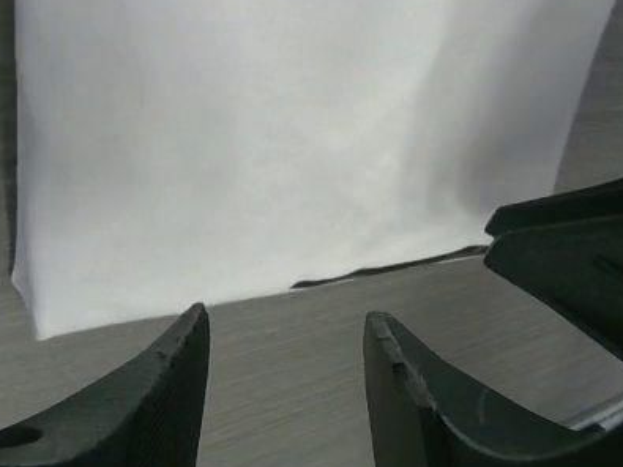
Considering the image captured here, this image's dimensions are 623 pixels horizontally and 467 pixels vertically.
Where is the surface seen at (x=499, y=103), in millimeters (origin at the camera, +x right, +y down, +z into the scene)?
(82, -57, 271)

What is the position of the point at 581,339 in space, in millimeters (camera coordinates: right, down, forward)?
(211, 83, 485)

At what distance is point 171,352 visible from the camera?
105 mm

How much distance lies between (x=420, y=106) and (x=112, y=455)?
0.205 meters

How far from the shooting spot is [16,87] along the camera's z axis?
0.169 metres

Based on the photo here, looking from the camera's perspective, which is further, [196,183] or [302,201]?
[302,201]

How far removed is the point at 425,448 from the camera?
0.075 metres

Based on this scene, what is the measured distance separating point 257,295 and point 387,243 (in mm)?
63

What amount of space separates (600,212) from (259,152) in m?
0.129

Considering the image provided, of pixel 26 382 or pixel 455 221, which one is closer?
pixel 26 382

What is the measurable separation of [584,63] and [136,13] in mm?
218

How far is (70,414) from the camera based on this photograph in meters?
0.079

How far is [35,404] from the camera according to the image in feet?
0.730

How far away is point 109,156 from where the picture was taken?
187 millimetres

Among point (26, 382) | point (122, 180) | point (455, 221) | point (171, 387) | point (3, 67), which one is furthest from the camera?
point (455, 221)

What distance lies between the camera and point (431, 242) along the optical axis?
28.4 centimetres

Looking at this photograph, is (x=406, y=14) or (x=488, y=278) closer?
(x=406, y=14)

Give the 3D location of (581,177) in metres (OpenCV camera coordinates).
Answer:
(0.159, -0.033, 0.366)

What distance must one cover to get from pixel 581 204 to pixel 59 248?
18.7cm

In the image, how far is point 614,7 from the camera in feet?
1.003

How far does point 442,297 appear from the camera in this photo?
0.342 metres

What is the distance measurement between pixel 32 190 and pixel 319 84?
10.0 centimetres

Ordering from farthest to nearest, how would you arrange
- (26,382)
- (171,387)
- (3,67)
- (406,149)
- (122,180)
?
(406,149), (26,382), (122,180), (3,67), (171,387)
